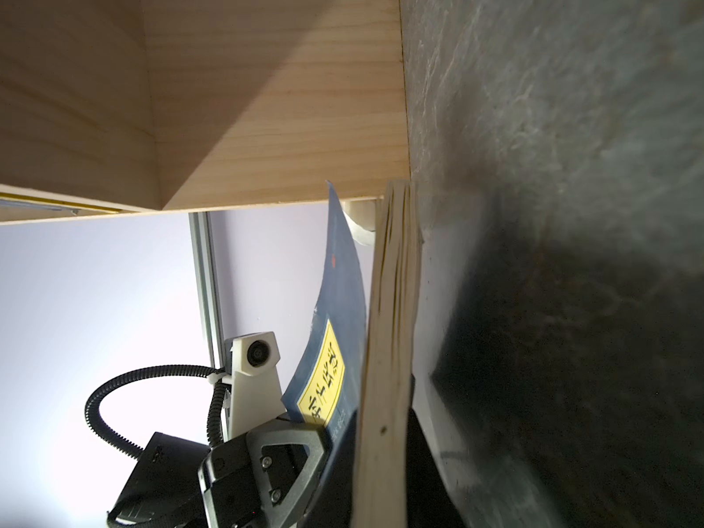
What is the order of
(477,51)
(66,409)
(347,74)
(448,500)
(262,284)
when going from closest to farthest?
(448,500)
(477,51)
(347,74)
(262,284)
(66,409)

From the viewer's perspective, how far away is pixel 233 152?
243 mm

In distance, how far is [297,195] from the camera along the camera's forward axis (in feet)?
0.81

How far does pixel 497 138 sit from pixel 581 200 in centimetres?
4.1

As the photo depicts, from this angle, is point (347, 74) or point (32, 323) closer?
point (347, 74)

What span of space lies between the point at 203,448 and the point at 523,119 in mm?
348

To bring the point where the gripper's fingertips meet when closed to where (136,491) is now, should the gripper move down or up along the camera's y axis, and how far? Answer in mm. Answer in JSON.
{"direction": "down", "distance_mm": 122}

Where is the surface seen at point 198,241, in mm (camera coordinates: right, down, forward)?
(-313, -46, 651)

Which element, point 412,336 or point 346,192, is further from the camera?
point 346,192

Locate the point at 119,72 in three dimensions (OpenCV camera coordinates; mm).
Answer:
(-154, -120, 211)

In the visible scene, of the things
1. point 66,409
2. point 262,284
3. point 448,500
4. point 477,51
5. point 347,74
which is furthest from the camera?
point 66,409

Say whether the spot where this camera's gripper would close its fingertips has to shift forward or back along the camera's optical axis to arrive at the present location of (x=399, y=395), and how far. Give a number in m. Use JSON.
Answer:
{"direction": "back", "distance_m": 0.025}

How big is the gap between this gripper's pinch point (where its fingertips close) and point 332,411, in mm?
103

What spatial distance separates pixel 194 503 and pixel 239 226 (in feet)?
1.60

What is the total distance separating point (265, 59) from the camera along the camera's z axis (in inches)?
9.31

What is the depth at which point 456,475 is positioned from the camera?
0.18 metres

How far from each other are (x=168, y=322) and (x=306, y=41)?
2.136 feet

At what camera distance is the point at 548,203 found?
0.07 m

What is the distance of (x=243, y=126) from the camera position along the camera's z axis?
0.790ft

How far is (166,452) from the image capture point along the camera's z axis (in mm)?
280

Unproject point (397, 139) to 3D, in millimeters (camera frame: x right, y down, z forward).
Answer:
(39, -97, 241)

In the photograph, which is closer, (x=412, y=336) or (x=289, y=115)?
(x=412, y=336)

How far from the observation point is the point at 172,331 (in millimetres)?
699

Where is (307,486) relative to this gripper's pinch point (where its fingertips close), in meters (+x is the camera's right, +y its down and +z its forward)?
(-0.037, 0.091, 0.110)

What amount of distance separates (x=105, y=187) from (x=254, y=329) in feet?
1.74

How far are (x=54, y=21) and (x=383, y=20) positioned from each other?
0.20m

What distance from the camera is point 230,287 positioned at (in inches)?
26.86
